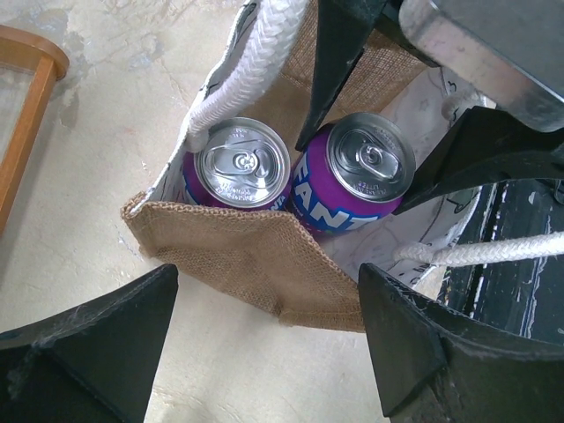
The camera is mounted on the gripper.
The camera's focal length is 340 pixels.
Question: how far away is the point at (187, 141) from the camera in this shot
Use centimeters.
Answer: Looks like 15.3 centimeters.

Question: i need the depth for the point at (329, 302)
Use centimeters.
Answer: The depth is 18.1 centimeters.

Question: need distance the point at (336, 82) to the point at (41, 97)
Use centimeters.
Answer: About 23.1 centimeters, straight-line.

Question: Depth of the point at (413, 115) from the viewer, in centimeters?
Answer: Roughly 24.6 centimeters from the viewpoint.

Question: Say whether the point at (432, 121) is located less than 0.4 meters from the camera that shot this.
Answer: Yes.

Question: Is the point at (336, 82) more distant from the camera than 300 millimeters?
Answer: No.

